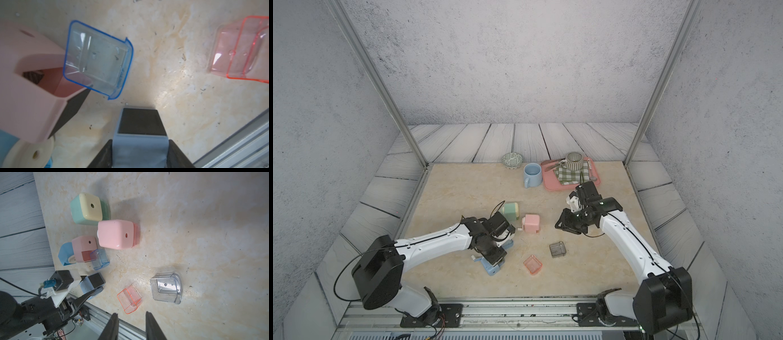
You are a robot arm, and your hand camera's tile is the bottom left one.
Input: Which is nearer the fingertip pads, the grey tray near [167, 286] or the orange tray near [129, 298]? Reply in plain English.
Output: Closest is the grey tray.
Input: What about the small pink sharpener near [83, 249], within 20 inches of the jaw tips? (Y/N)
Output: Y
